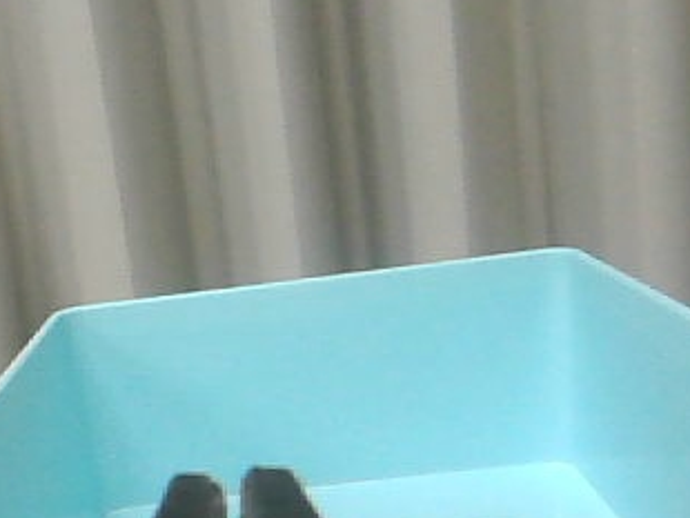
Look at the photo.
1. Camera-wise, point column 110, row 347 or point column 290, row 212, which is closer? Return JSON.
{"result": "point column 110, row 347"}
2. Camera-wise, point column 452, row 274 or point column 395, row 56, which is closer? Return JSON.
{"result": "point column 452, row 274"}
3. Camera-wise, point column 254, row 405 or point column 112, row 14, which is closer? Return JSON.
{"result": "point column 254, row 405"}
